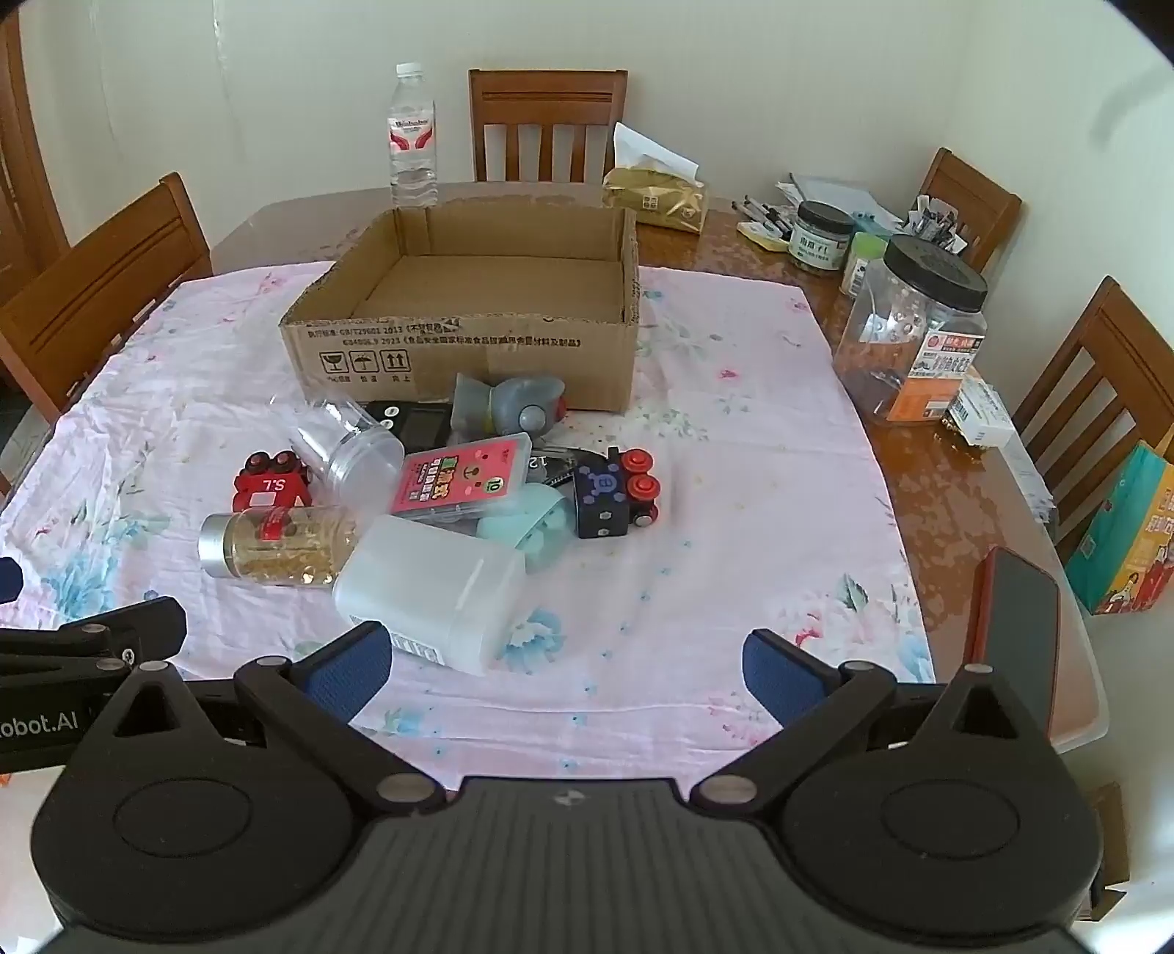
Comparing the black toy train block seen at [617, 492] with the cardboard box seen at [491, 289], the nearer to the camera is the black toy train block.
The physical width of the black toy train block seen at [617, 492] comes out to 4.9 centimeters.
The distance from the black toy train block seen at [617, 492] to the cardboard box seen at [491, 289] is 27.9 centimeters.
